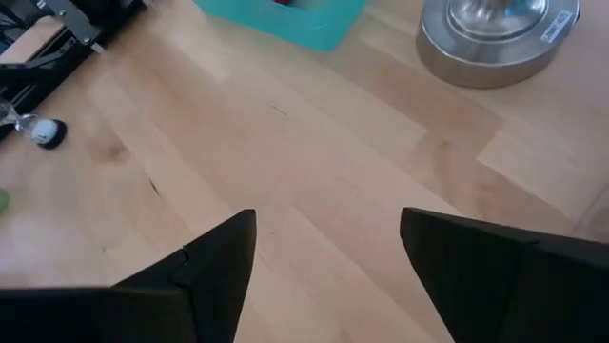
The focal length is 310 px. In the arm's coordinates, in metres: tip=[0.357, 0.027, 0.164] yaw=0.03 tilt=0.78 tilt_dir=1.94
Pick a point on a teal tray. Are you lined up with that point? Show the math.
Teal tray: pixel (284, 17)
Spot straight below the gripper: (379, 262)
Gap right in the image ≈ -0.074 m
Gap up in the image ≈ 0.251 m
Image right, in the arm's axes = (cos(yaw), sin(yaw)) = (cos(0.03), sin(0.03)) = (1.000, 0.030)
Image up, in the arm's axes = (-sin(yaw), cos(yaw)) = (-0.030, 1.000)
Move = gap right × image right + gap up × image up = -0.074 × (1.000, 0.030) + 0.251 × (-0.030, 1.000) = (-0.082, 0.249) m
Target = tip + move = (0.357, 0.027) + (-0.082, 0.249) = (0.275, 0.276) m
Length of the move = √((-0.082)² + 0.249²) = 0.262 m
Lined up (within 0.02 m)? 0.262 ≥ 0.02, so no
